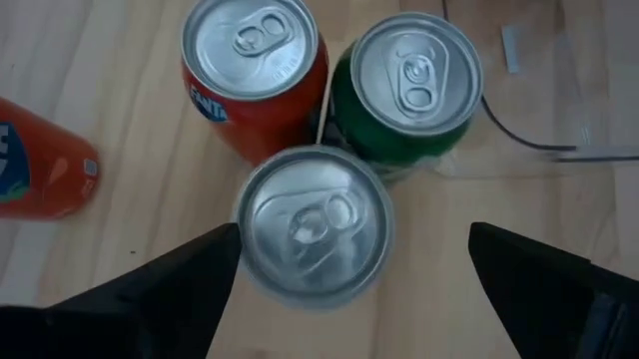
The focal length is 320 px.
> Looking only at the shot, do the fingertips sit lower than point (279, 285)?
No
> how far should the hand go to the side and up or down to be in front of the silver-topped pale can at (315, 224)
Left: 0.012 m, then up: 0.002 m
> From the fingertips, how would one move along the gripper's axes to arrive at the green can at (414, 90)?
Right: 0.026 m, then up: 0.046 m, then forward: 0.033 m
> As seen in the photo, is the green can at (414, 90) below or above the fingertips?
Above
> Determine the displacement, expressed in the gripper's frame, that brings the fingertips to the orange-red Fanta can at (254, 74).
Left: 0.036 m, then up: 0.052 m, then forward: 0.035 m
